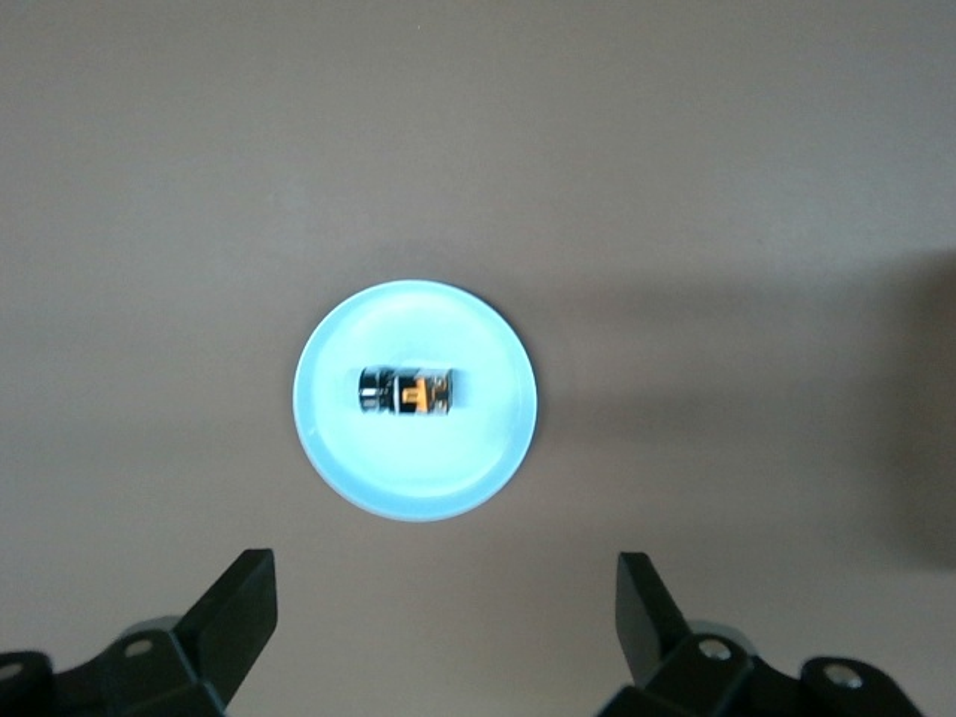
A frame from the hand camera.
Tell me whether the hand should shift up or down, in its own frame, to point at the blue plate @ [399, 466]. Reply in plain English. The gripper should go down.
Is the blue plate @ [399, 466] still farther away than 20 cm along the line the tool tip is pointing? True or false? true
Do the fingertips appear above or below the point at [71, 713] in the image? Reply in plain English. In the image, the fingertips are above the point at [71, 713].
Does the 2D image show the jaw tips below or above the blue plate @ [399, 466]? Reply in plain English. The jaw tips appear below the blue plate @ [399, 466] in the 2D image.
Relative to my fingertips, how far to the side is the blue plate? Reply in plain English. Maybe 5.7 cm to the left.
